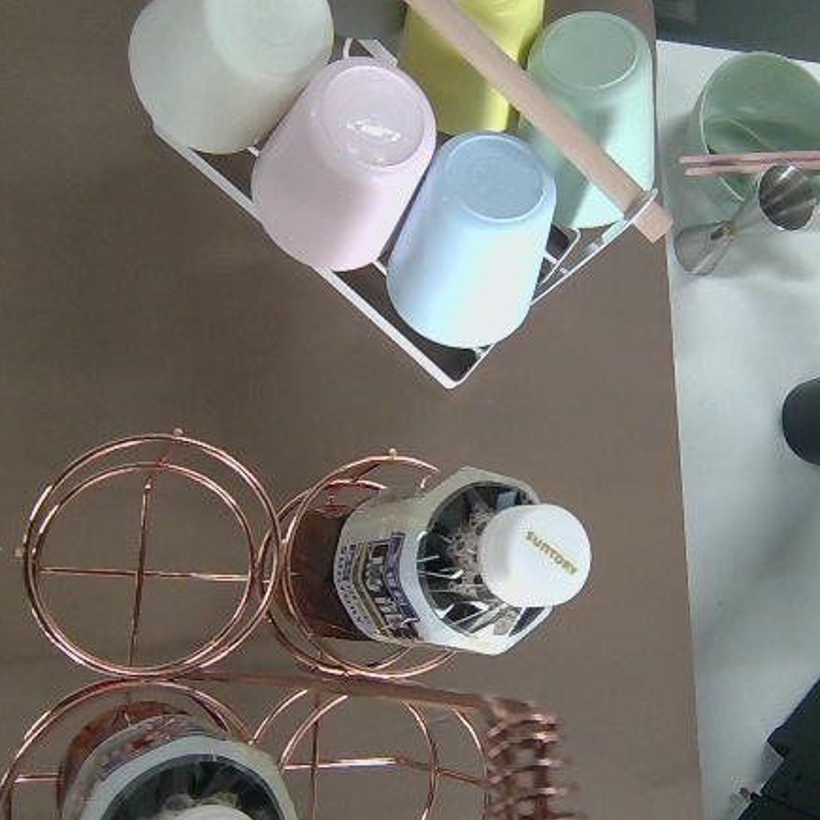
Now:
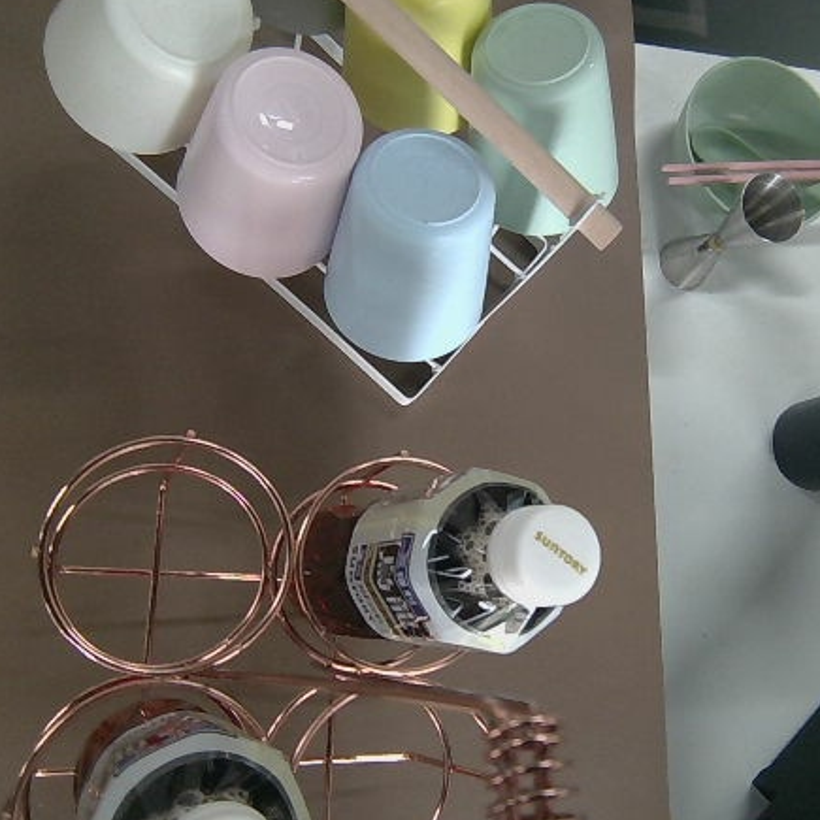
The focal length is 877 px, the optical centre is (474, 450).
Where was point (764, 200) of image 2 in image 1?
[777, 190]
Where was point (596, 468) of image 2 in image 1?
[627, 445]
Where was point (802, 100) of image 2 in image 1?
[807, 93]
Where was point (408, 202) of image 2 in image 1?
[479, 200]
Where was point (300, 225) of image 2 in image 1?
[374, 221]
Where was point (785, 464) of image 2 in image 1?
[795, 440]
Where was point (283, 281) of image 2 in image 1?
[340, 275]
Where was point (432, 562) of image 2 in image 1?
moved
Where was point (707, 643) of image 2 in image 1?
[724, 610]
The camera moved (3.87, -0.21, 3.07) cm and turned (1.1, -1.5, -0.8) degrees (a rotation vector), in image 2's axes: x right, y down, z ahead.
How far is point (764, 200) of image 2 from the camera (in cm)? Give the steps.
Same point in image 1: (777, 190)
Lens distortion: small
Without the rotation = (777, 190) rotated by (-1.1, 1.5, 0.8) degrees = (805, 210)
Parallax in x = 805 - 764 = 41 px
Pixels from centre = 805 - 474 = 331 px
Depth = (focal length * move right - pixels from centre * move ahead) / parallax = (877 * 3.87 - 331 * 3.07) / 41 = (3393.99 - 1016.17) / 41 = 2377.82 / 41 = 58.0 cm
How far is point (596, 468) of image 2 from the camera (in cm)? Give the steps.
Same point in image 1: (627, 445)
Lens distortion: small
Without the rotation = (627, 445) rotated by (-1.1, 1.5, 0.8) degrees = (651, 464)
Parallax in x = 651 - 596 = 55 px
Pixels from centre = 651 - 474 = 177 px
Depth = (focal length * move right - pixels from centre * move ahead) / parallax = (877 * 3.87 - 177 * 3.07) / 55 = (3393.99 - 543.39) / 55 = 2850.6 / 55 = 51.8 cm
